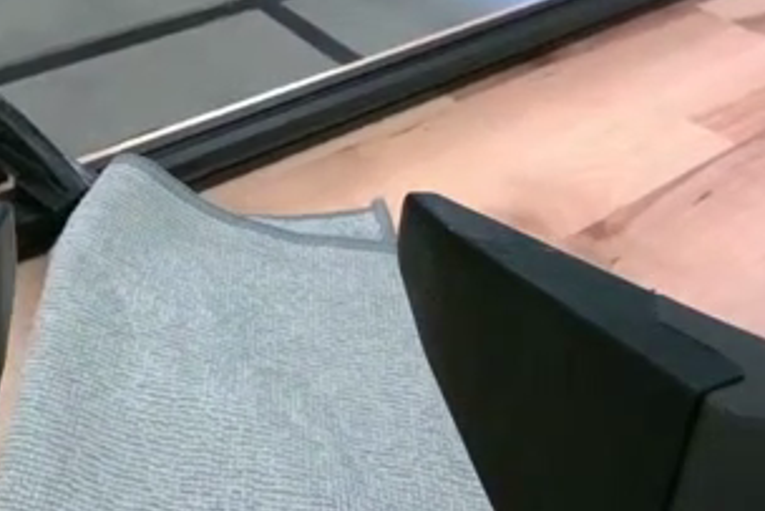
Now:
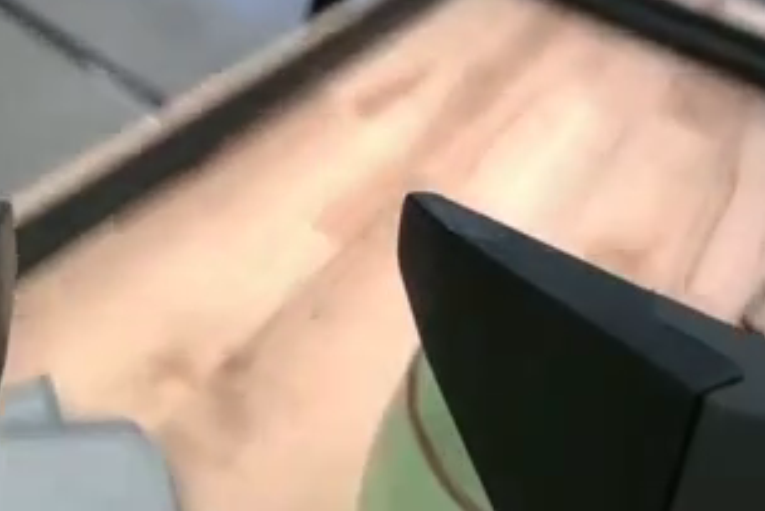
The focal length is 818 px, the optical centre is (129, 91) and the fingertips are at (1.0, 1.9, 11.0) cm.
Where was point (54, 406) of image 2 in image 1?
[391, 228]
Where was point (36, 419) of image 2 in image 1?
[373, 236]
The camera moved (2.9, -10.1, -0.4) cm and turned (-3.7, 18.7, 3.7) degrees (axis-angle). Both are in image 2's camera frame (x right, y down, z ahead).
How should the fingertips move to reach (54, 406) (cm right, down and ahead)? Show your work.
In image 1: (391, 228)
Lens distortion: small
Without the rotation = (391, 228) rotated by (3.7, -18.7, -3.7) degrees = (121, 161)
Disparity in y = 161 - 406 = -245 px
Pixels from centre = 161 - 91 = 70 px
Depth = (focal length * move down - pixels from centre * move ahead) / disparity = (818 * (-10.1) - 70 * (-0.4)) / (-245) = (-8261.8 - (-28)) / (-245) = -8233.8 / (-245) = 33.6 cm
Right of the camera = (x - centre x) * depth / focal length = (54 - 129) * 33.6 / 818 = -3.1 cm
Down from the camera = (y - centre y) * depth / focal length = (406 - 91) * 33.6 / 818 = 12.9 cm
Offset = (right, down, depth) - fingertips = (-3.1, 12.9, 33.6) - (1.0, 1.9, 11.0) = (-4.1, 11.0, 22.6) cm
Between the fingers? no
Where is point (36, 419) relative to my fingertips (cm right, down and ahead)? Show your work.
In image 1: (373, 236)
Lens distortion: small
Without the rotation = (373, 236) rotated by (3.7, -18.7, -3.7) degrees = (105, 170)
Disparity in y = 170 - 419 = -249 px
Pixels from centre = 170 - 91 = 79 px
Depth = (focal length * move down - pixels from centre * move ahead) / disparity = (818 * (-10.1) - 79 * (-0.4)) / (-249) = (-8261.8 - (-31.6)) / (-249) = -8230.2 / (-249) = 33.1 cm
Right of the camera = (x - centre x) * depth / focal length = (36 - 129) * 33.1 / 818 = -3.8 cm
Down from the camera = (y - centre y) * depth / focal length = (419 - 91) * 33.1 / 818 = 13.3 cm
Offset = (right, down, depth) - fingertips = (-3.8, 13.3, 33.1) - (1.0, 1.9, 11.0) = (-4.8, 11.4, 22.1) cm
Between the fingers? no
